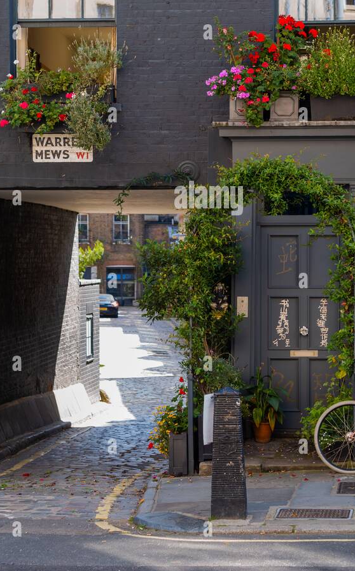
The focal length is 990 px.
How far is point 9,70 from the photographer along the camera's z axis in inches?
509

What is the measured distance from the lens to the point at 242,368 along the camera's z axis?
1205 cm

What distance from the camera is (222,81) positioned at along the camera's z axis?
12.1 m

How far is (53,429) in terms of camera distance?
18.1 metres

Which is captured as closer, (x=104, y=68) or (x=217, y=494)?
(x=217, y=494)

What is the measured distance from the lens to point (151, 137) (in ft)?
42.1

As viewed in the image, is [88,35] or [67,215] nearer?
[88,35]

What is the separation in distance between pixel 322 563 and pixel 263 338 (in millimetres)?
4737

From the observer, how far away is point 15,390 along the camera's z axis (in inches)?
672

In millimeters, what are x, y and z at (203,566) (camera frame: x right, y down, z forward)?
(198, 2127, 7668)

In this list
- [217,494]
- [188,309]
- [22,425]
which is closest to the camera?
[217,494]

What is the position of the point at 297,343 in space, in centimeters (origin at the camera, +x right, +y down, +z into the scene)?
(147, 71, 1217)

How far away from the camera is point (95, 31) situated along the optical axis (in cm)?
1344

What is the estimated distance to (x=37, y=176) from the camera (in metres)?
13.0

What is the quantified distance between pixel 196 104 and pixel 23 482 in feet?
17.3

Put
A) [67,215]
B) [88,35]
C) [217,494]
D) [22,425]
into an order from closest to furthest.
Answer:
[217,494]
[88,35]
[22,425]
[67,215]

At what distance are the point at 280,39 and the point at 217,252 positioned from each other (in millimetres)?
2902

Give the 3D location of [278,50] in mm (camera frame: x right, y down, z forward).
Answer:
(1240, -2892, 12063)

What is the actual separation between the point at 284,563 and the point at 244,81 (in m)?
6.20

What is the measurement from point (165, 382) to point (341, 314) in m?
16.4

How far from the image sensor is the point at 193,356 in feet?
38.6

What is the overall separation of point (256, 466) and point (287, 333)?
1.72m

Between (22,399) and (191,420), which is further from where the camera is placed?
(22,399)
